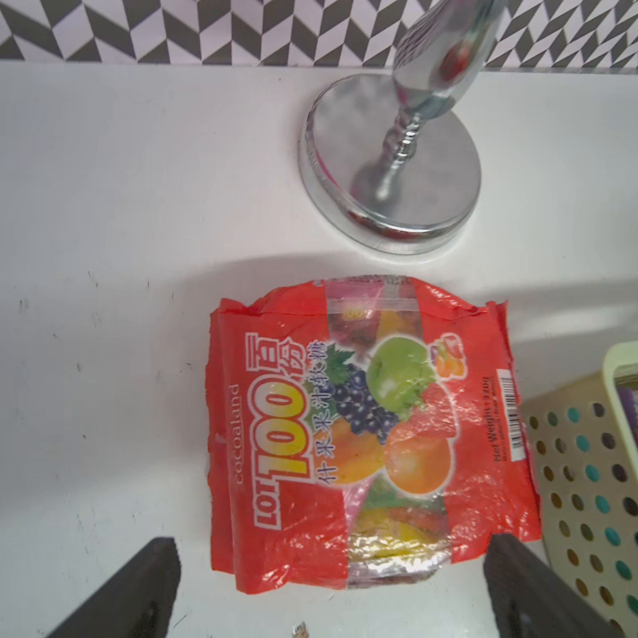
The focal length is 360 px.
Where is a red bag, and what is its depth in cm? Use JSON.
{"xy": [368, 477], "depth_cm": 16.8}
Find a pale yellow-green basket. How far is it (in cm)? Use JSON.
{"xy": [609, 550], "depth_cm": 18.6}
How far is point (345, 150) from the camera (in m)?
0.27
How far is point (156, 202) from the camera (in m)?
0.25
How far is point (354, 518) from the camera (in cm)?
16.1
